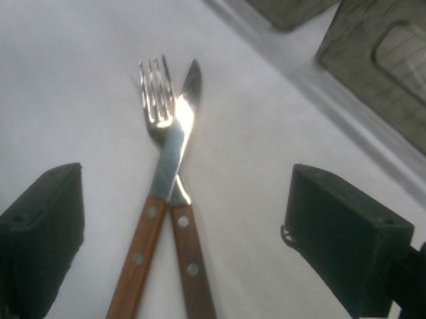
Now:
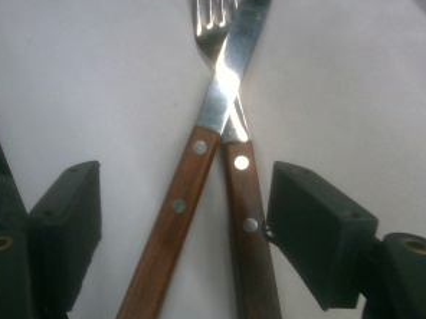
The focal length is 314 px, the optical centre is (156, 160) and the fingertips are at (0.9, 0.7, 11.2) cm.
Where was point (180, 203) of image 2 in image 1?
[138, 256]
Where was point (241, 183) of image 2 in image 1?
[184, 237]
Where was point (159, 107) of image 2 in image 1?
[122, 182]
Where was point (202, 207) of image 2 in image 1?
[157, 257]
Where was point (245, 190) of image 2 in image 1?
[187, 242]
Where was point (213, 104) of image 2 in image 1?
[162, 177]
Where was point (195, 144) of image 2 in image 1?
[148, 210]
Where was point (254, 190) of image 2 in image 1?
[194, 242]
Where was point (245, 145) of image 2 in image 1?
[186, 208]
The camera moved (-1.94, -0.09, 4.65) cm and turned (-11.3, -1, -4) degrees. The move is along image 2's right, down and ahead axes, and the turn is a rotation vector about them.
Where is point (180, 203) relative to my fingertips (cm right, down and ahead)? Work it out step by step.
In image 1: (138, 256)
Lens distortion: small
Without the rotation = (138, 256) rotated by (11.3, 1, 4) degrees = (140, 190)
Disparity in x = 140 - 180 = -40 px
Pixels from centre = 140 - 156 = -16 px
Depth = (focal length · move right - pixels from centre · move ahead) / disparity = (314 · (-1.94) - (-16) · 4.65) / (-40) = (-609.16 - (-74.4)) / (-40) = -534.76 / (-40) = 13.4 cm
Right of the camera = (x - centre x) · depth / focal length = (180 - 156) · 13.4 / 314 = 1.0 cm
Down from the camera = (y - centre y) · depth / focal length = (203 - 160) · 13.4 / 314 = 1.8 cm
Offset = (right, down, depth) - fingertips = (1.0, 1.8, 13.4) - (0.9, 0.7, 11.2) = (0.1, 1.1, 2.2) cm
Between the fingers? no
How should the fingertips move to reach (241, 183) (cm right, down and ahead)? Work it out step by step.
In image 1: (184, 237)
Lens distortion: small
Without the rotation = (184, 237) rotated by (11.3, 1, 4) degrees = (186, 176)
Disparity in x = 186 - 241 = -55 px
Pixels from centre = 186 - 156 = 30 px
Depth = (focal length · move right - pixels from centre · move ahead) / disparity = (314 · (-1.94) - 30 · 4.65) / (-55) = (-609.16 - 139.5) / (-55) = -748.66 / (-55) = 13.6 cm
Right of the camera = (x - centre x) · depth / focal length = (241 - 156) · 13.6 / 314 = 3.7 cm
Down from the camera = (y - centre y) · depth / focal length = (183 - 160) · 13.6 / 314 = 1.0 cm
Offset = (right, down, depth) - fingertips = (3.7, 1.0, 13.6) - (0.9, 0.7, 11.2) = (2.8, 0.3, 2.4) cm
Between the fingers? no
